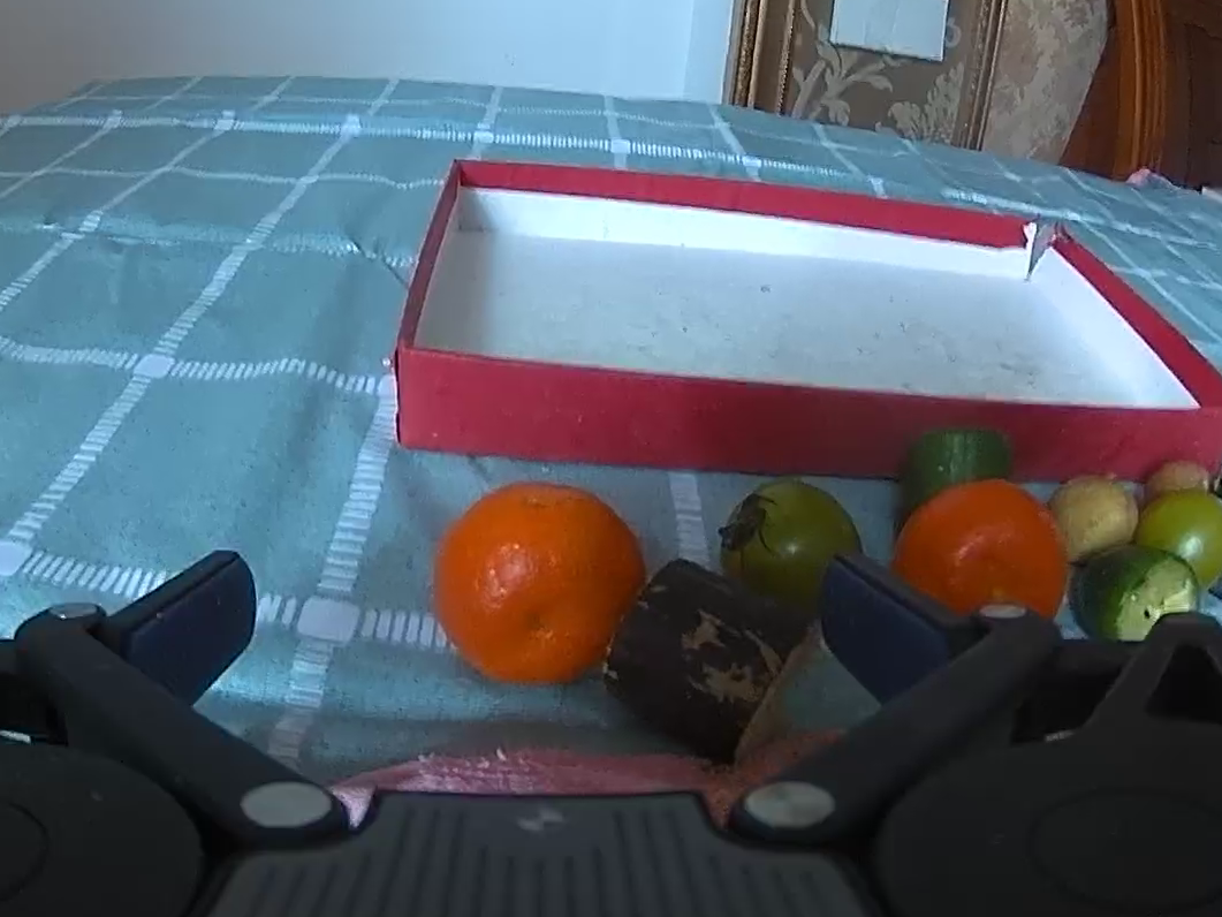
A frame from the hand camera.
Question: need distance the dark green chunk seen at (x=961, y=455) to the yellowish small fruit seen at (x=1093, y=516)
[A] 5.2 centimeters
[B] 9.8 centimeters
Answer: A

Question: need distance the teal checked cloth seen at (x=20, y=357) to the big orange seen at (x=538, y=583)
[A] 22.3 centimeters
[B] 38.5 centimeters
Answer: A

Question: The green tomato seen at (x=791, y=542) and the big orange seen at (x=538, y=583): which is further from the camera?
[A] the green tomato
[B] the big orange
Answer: A

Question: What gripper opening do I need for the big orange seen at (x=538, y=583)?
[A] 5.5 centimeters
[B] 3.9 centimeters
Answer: B

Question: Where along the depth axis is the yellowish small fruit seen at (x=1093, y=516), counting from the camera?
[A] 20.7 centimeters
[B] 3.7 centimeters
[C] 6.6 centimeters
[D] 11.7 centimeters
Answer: A

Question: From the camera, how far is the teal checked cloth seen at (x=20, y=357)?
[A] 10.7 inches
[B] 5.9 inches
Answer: A

